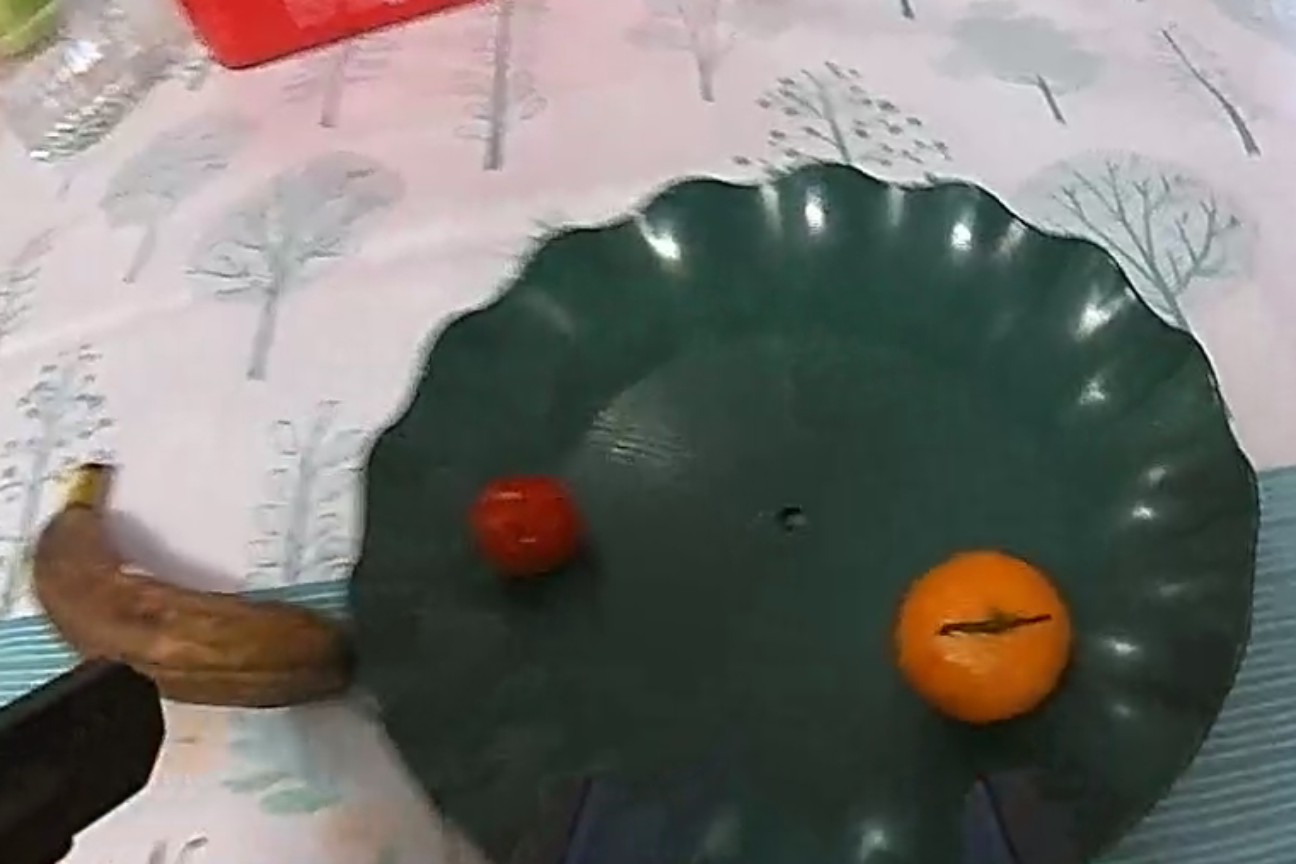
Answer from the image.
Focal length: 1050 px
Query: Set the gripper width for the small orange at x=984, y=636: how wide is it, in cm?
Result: Just about 4.0cm.
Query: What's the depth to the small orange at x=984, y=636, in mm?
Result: Approximately 228mm.
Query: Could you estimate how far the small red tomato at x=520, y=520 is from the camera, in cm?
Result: 26.7cm, roughly.
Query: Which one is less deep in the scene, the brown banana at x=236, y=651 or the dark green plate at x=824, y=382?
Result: It looks like the brown banana is nearer.
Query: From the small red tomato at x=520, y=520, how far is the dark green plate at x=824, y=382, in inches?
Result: Just about 3.8in.
